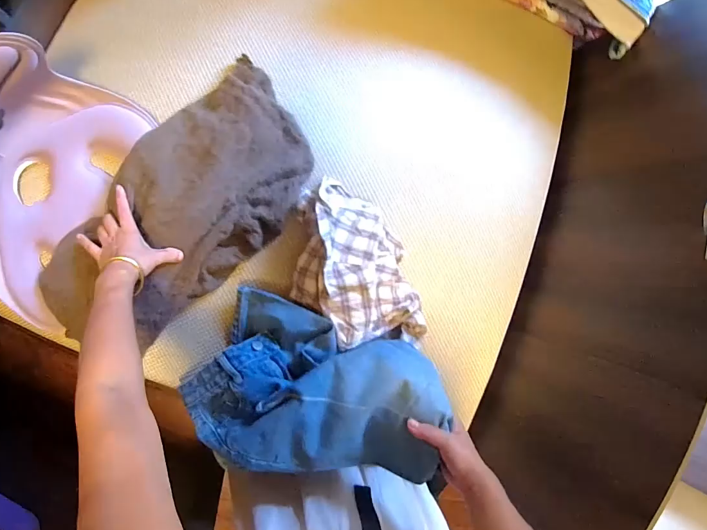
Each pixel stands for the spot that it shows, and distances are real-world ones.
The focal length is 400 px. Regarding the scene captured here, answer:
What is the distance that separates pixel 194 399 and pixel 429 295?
42.4 centimetres

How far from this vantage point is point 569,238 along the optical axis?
0.675 meters

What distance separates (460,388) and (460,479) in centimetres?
26.7

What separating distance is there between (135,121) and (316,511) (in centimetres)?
71.0

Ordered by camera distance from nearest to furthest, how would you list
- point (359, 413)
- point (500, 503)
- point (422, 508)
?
point (500, 503)
point (359, 413)
point (422, 508)

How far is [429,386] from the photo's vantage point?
495 millimetres

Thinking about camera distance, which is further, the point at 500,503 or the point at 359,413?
the point at 359,413

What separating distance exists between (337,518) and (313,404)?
0.223m

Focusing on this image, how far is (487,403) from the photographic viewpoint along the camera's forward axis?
70.0 centimetres

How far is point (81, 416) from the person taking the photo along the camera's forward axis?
0.258m

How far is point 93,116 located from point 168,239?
0.265 meters

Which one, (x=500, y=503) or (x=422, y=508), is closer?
(x=500, y=503)

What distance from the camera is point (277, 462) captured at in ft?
1.675

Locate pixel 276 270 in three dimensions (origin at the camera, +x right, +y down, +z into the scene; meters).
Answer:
(-0.121, 0.008, 0.622)

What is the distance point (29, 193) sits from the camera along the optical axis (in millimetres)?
513

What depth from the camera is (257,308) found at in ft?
1.911

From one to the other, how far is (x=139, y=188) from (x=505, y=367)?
705mm

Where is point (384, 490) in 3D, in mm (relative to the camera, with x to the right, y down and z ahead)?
(63, 426, 663)

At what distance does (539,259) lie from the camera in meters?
0.714

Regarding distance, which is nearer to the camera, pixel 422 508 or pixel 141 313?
pixel 141 313

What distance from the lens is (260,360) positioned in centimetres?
55.7

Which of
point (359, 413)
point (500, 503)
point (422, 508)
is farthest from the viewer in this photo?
point (422, 508)

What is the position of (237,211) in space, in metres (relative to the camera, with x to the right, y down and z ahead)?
(-0.173, -0.082, 0.574)
